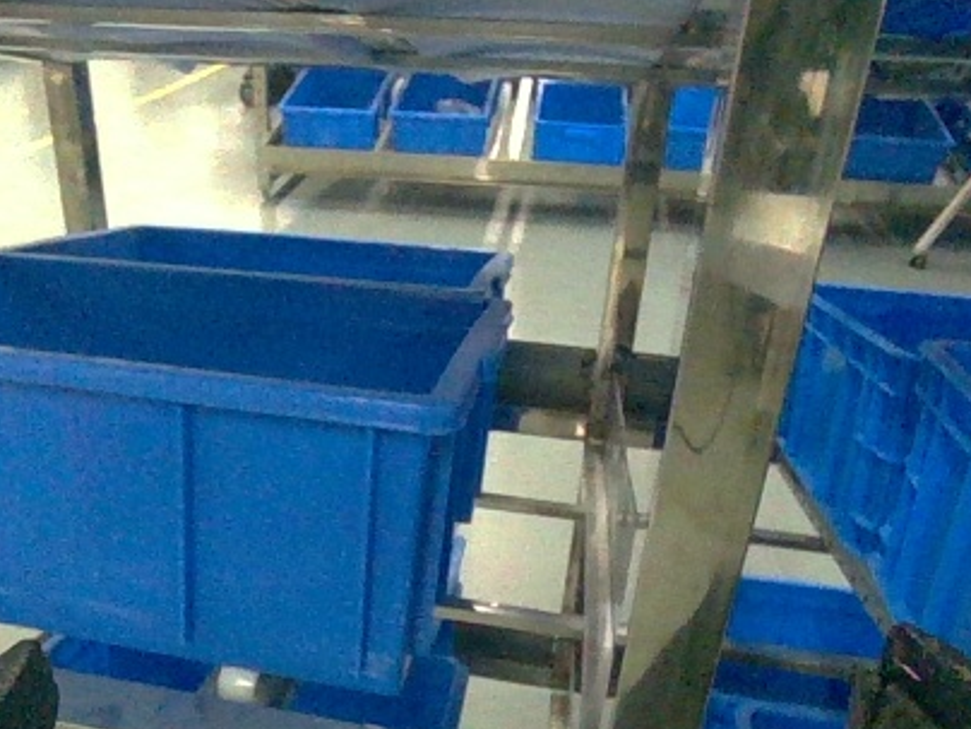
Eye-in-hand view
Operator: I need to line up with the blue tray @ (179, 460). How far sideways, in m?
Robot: Left 0.11 m
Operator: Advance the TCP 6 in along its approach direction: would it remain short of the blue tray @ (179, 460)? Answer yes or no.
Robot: Yes
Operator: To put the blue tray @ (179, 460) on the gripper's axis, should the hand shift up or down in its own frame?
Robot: Down
